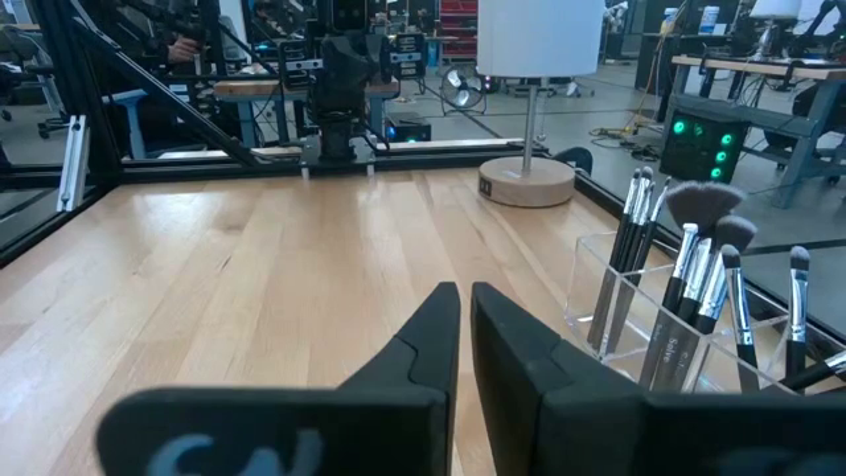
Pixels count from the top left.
How far should I advance the hand so its fingertips are level with the thin makeup brush located at (735, 230)? Report lengths in cm. Just the number.
Answer: 16.5
What up/down adjustment of the end effector, in its own frame, centers it on the organizer located at (615, 343)? Report lengths in cm.
Answer: 11.8 down
Would the gripper still be short of the silver ferrule located at (797, 275) after advancing 20 centimeters in the direction it points?
Answer: no
